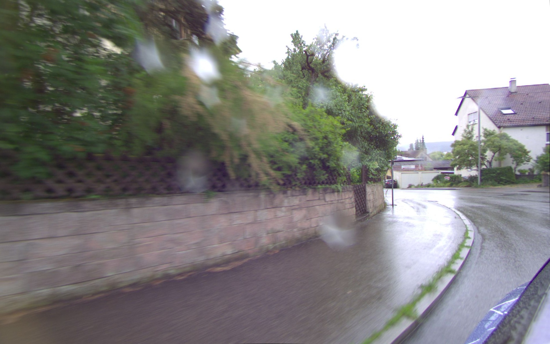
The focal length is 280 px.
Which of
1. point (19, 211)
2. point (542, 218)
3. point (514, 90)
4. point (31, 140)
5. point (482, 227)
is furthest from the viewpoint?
point (514, 90)

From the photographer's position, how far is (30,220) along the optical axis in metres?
2.92

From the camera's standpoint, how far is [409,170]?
45.8 meters

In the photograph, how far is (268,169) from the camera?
5.17m

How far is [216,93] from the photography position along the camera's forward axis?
3019 mm

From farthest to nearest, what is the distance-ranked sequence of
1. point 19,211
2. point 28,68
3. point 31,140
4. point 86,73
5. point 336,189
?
point 336,189 > point 86,73 > point 31,140 > point 19,211 > point 28,68

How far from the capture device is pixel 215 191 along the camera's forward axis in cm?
433

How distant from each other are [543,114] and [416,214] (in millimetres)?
28560

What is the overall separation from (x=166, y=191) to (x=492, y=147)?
3125cm

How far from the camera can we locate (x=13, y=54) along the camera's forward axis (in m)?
2.52

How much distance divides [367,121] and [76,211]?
367 inches

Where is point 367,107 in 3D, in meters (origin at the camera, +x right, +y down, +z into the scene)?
(3.52, -2.17, 10.40)

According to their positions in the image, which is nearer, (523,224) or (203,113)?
(203,113)

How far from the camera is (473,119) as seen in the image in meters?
34.2

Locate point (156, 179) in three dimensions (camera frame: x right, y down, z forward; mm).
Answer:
(-1546, 141, 3824)

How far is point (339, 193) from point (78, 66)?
19.3 ft

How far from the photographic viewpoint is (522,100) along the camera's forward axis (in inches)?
1190

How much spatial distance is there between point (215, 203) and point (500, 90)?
40.1 meters

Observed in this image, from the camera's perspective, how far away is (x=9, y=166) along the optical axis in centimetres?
289

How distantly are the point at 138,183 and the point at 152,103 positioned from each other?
3.58ft

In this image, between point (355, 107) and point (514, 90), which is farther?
point (514, 90)

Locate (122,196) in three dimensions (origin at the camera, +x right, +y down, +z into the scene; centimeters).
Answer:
(-183, 33, 348)
